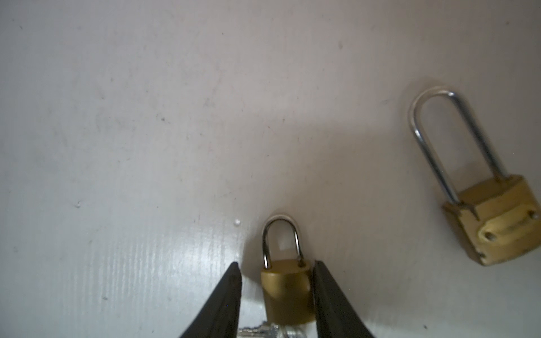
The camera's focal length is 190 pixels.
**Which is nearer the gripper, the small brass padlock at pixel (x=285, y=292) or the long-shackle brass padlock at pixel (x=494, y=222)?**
The small brass padlock

